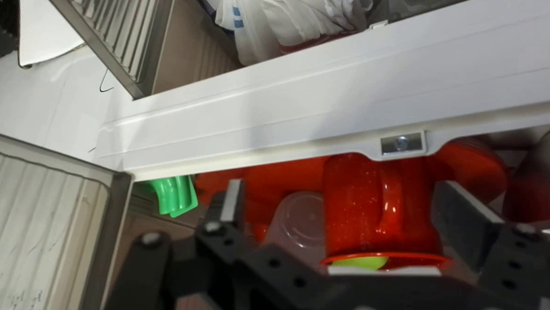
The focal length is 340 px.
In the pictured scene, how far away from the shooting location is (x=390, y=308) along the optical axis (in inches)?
3.13

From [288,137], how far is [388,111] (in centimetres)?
5.4

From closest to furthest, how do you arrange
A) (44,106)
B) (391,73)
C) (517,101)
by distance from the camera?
(517,101) → (391,73) → (44,106)

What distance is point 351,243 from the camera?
225 mm

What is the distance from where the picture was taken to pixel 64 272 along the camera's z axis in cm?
20.9

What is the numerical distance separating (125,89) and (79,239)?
0.127m

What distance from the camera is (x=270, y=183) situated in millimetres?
333

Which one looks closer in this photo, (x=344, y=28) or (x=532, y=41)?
(x=532, y=41)

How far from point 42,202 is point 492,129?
248 millimetres

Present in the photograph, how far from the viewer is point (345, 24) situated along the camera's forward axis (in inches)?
14.48

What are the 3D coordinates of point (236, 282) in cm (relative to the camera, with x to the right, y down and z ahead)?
(-1.1, 3.6, 9.7)

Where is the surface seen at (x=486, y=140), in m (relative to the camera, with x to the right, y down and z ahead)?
(0.150, -0.010, 0.244)

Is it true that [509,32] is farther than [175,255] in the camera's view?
Yes

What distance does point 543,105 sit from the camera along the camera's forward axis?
0.449ft

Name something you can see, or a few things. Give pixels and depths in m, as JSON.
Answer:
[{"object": "tumbler", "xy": [302, 220], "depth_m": 0.324}, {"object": "red cup", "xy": [358, 215], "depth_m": 0.231}, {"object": "handle", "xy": [390, 201], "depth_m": 0.218}]

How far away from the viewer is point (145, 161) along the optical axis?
0.783 feet

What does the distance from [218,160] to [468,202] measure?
5.41 inches

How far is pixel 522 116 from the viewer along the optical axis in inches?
5.57
